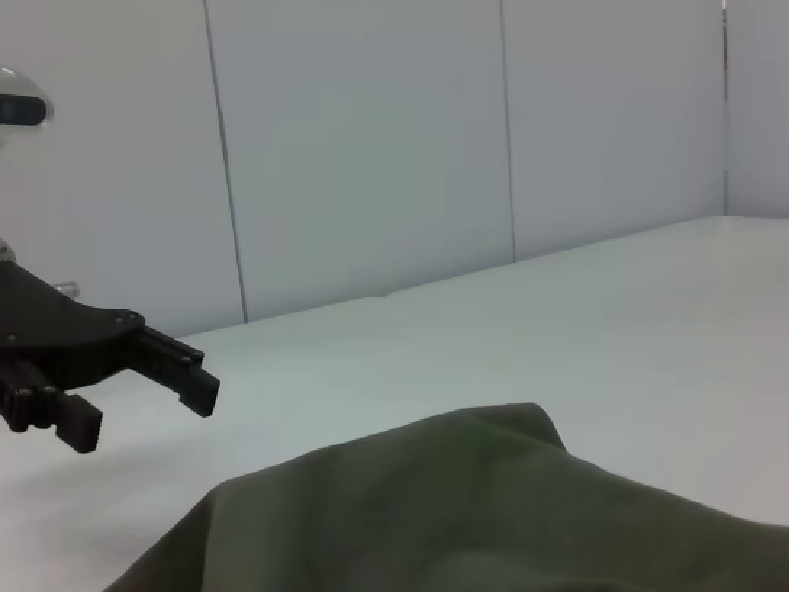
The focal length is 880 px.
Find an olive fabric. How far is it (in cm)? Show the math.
Pixel: (456, 524)
Edge pixels: (183, 520), (740, 520)
Apparent size = 740 - 183 = 557 px
Actual size ≈ 23.5 cm
Depth = focal length × actual size / apparent size = 880 × 23.5 / 557 = 37.1 cm
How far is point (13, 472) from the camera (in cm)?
58.9
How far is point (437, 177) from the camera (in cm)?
107.0
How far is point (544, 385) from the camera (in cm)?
64.9
